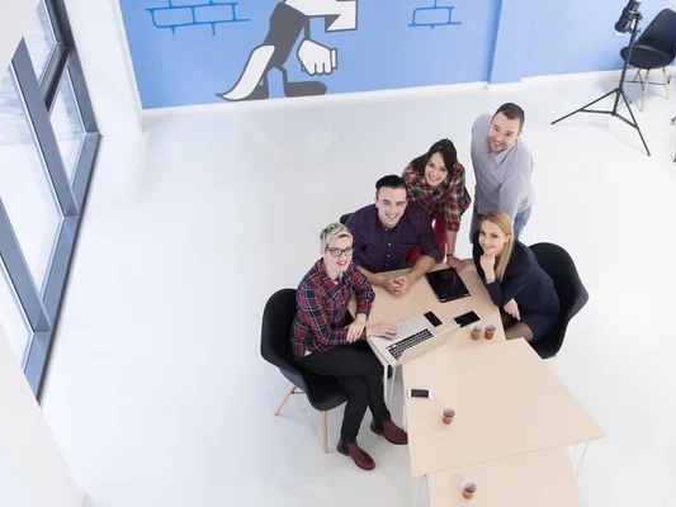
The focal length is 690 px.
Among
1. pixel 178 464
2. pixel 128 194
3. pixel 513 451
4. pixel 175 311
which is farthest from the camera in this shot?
pixel 128 194

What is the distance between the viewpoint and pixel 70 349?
4.91 m

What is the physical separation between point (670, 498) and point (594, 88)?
16.8ft

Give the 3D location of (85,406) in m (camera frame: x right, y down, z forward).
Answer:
(-1.64, 0.99, 4.52)

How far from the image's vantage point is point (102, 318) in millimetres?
5137

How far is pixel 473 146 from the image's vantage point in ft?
14.8

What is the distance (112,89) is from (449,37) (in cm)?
351

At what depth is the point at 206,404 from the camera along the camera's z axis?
4.51 meters

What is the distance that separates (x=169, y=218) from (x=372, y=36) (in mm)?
2918

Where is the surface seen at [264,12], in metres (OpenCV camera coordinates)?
(-0.73, -2.39, 6.87)

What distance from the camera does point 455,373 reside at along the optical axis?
12.1 feet

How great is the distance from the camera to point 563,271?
14.0 ft

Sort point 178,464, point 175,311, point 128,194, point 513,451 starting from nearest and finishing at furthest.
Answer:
1. point 513,451
2. point 178,464
3. point 175,311
4. point 128,194

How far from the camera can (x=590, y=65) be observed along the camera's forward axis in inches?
308

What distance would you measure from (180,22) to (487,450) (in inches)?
208

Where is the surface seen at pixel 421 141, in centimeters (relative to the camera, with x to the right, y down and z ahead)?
(84, -112, 692)

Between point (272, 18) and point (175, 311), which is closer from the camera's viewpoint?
point (175, 311)

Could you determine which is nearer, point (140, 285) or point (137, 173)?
point (140, 285)

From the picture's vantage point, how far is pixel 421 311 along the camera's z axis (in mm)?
4027

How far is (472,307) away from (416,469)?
3.77ft

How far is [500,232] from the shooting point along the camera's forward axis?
3.90 m

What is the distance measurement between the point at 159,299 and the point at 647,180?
4.49 metres

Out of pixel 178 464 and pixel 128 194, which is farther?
pixel 128 194
